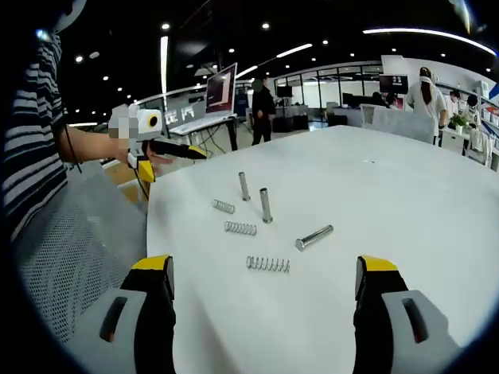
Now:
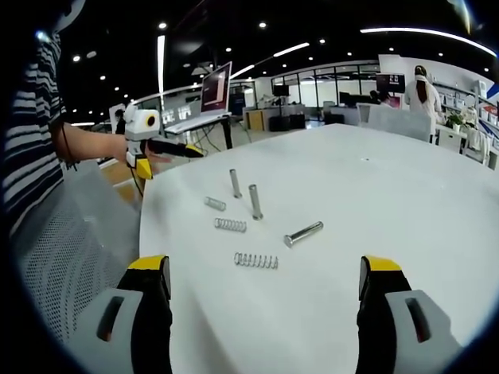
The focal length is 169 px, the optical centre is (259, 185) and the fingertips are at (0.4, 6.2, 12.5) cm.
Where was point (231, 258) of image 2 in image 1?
[242, 261]
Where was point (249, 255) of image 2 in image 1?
[261, 258]
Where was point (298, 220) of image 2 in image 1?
[308, 221]
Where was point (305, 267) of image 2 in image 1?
[316, 270]
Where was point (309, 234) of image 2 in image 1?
[320, 237]
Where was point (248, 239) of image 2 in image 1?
[259, 242]
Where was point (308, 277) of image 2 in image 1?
[319, 280]
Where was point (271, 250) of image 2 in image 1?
[283, 253]
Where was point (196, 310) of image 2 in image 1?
[200, 311]
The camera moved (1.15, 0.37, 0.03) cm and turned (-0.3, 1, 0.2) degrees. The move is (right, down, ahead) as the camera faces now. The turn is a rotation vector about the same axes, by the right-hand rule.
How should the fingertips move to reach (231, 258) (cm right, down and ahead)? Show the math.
Match in image 1: (242, 261)
Lens distortion: small
Corrected for the turn = (242, 261) rotated by (0.3, -1, -0.2) degrees = (239, 260)
Disparity in x = 239 - 231 = 8 px, too small to triangulate
Depth by eye ~ 20.0 cm
Right of the camera ~ -3.6 cm
Down from the camera ~ 9.3 cm
From the fingertips = (right, down, depth) - fingertips = (-3.6, 9.3, 20.0) - (0.4, 6.2, 12.5) = (-4.0, 3.1, 7.5) cm
Between the fingers? no
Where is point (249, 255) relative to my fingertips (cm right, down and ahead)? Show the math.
Match in image 1: (261, 258)
Lens distortion: small
Corrected for the turn = (261, 258) rotated by (0.3, -1, -0.2) degrees = (258, 257)
Disparity in x = 258 - 249 = 9 px, too small to triangulate
Depth by eye ~ 20.1 cm
Right of the camera ~ -1.3 cm
Down from the camera ~ 8.8 cm
From the fingertips = (right, down, depth) - fingertips = (-1.3, 8.8, 20.1) - (0.4, 6.2, 12.5) = (-1.7, 2.6, 7.6) cm
Between the fingers? no
